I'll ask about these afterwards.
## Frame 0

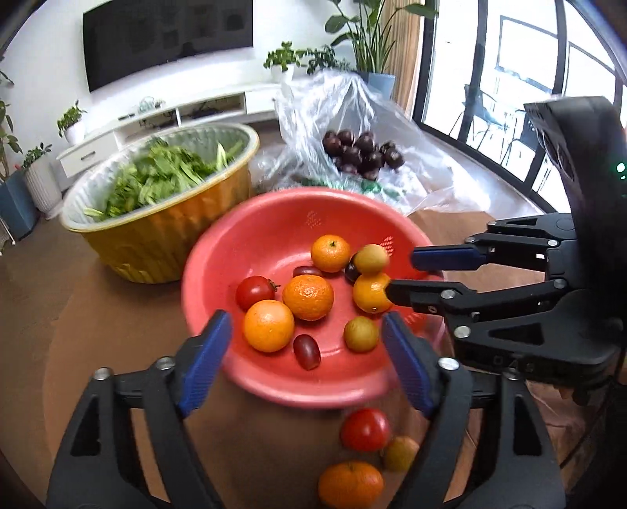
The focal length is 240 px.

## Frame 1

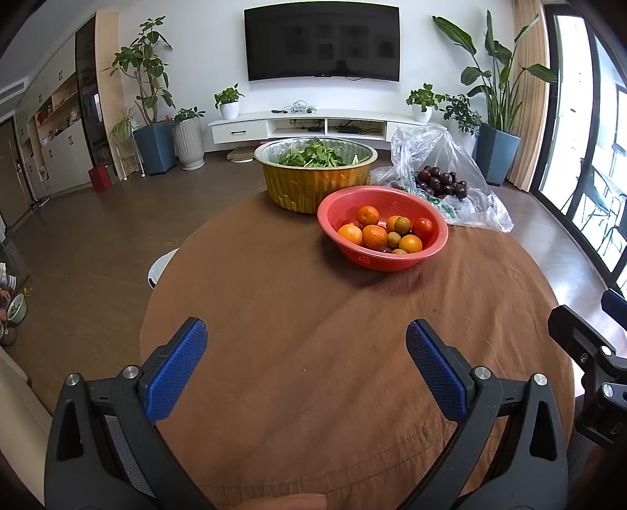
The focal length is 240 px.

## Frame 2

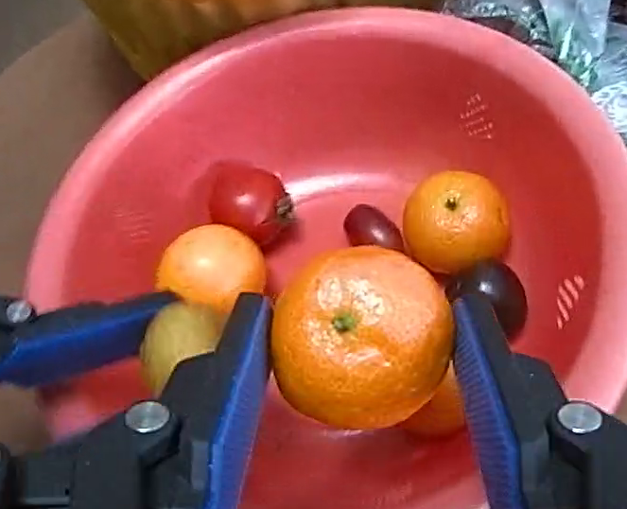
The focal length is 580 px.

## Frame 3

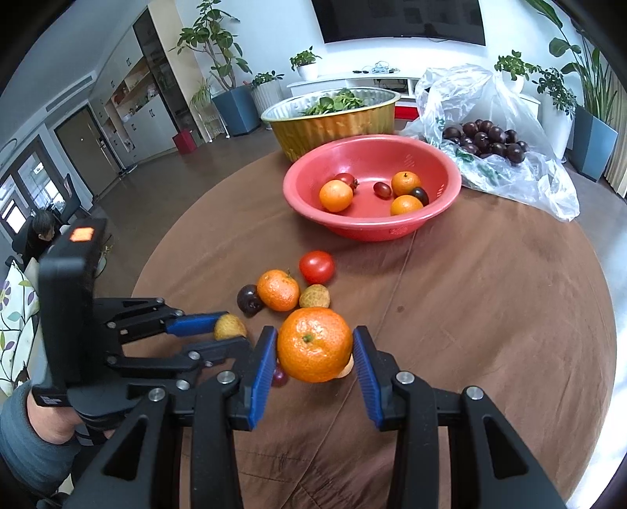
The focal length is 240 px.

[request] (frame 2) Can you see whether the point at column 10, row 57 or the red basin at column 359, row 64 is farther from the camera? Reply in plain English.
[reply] From the camera's viewpoint, the farther of the point at column 10, row 57 and the red basin at column 359, row 64 is the point at column 10, row 57.
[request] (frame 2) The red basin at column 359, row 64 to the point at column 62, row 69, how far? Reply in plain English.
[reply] From the red basin at column 359, row 64 to the point at column 62, row 69 it is 228 mm.
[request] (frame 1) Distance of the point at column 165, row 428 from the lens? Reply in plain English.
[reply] The point at column 165, row 428 sits 163 mm from the camera.
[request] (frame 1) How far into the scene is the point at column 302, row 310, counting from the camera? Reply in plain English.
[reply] Seen from the camera, the point at column 302, row 310 lies at a depth of 283 mm.
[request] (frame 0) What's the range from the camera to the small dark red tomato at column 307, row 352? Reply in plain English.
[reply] The distance from the camera to the small dark red tomato at column 307, row 352 is 163 mm.
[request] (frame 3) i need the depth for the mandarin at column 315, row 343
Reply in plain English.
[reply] The mandarin at column 315, row 343 sits 107 mm from the camera.
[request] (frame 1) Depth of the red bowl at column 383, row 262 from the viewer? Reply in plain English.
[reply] Measured from the camera, the red bowl at column 383, row 262 is 293 mm away.
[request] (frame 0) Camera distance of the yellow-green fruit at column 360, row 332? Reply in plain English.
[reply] The camera is separated from the yellow-green fruit at column 360, row 332 by 168 mm.
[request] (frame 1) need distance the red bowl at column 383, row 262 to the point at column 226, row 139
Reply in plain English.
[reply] The red bowl at column 383, row 262 and the point at column 226, row 139 are 2036 mm apart.
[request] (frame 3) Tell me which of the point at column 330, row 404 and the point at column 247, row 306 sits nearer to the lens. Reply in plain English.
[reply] Of the point at column 330, row 404 and the point at column 247, row 306, nearest the camera position is the point at column 330, row 404.
